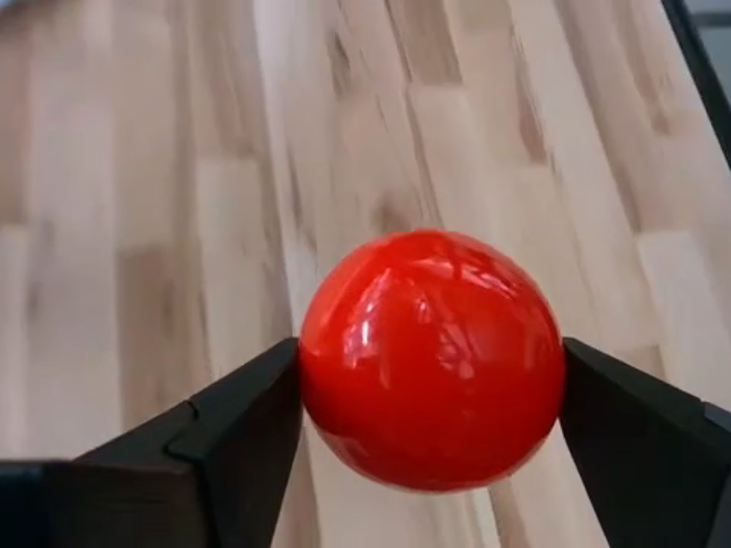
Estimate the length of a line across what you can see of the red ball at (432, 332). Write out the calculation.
Real span ≈ 5.3 cm
Edges: (432, 232), (432, 490)
Apparent span = 490 - 232 = 258 px
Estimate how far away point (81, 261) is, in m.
0.266
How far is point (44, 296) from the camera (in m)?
0.258
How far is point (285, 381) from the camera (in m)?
0.088
